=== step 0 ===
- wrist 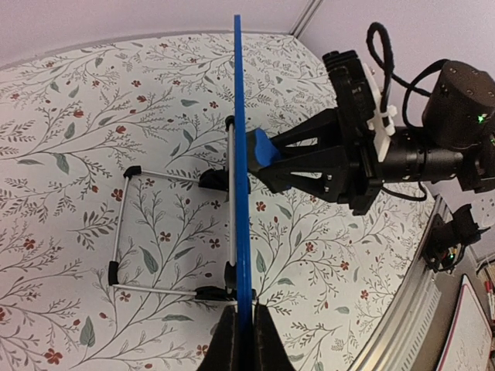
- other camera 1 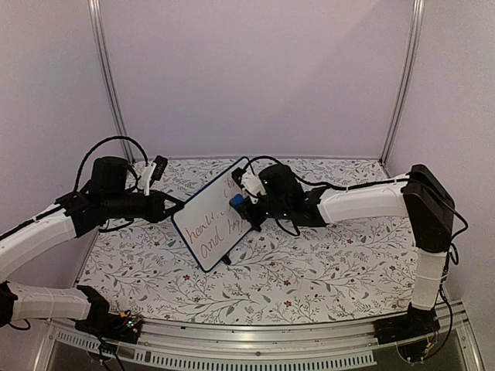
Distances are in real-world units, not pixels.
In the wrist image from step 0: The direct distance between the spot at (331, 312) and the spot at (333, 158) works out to 25cm.
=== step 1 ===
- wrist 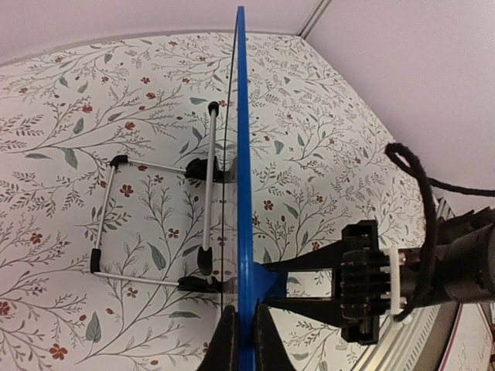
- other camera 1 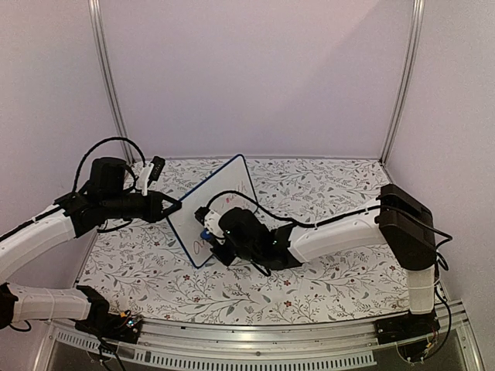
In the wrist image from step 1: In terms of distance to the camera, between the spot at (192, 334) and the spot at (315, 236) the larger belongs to the spot at (315, 236).
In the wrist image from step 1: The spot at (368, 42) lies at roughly 68cm from the camera.
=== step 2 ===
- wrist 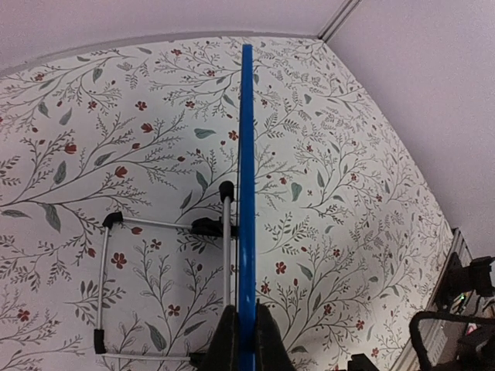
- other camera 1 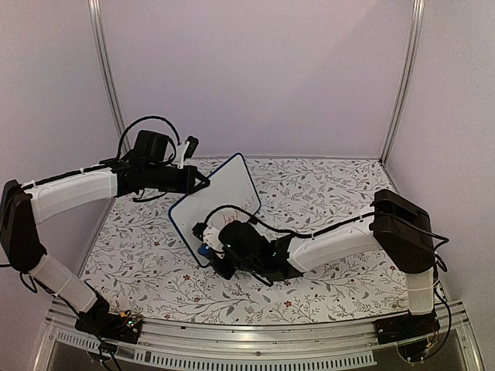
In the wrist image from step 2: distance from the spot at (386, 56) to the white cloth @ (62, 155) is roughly 80cm
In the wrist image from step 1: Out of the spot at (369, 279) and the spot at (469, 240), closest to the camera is the spot at (369, 279).
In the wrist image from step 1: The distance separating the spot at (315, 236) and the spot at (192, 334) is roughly 23cm.
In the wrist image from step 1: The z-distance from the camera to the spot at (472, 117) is 52cm.
